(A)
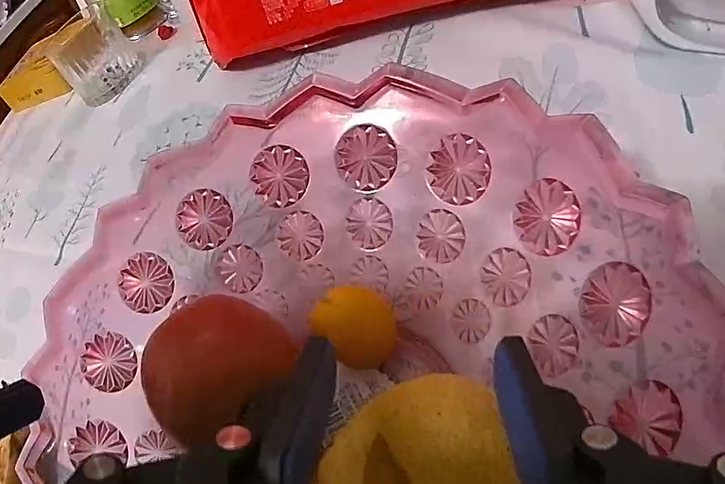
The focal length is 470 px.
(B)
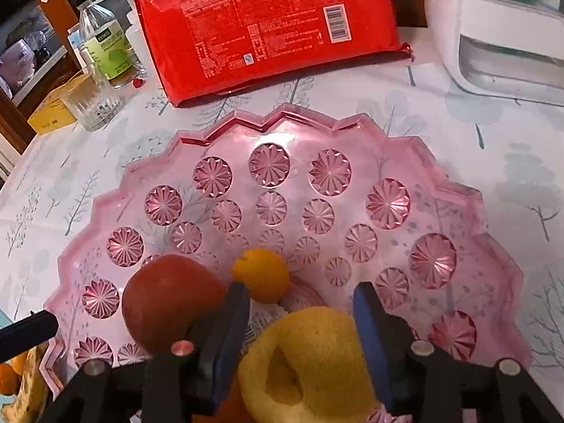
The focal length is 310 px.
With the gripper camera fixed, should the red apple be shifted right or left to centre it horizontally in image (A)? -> Right
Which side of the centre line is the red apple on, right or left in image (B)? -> Left
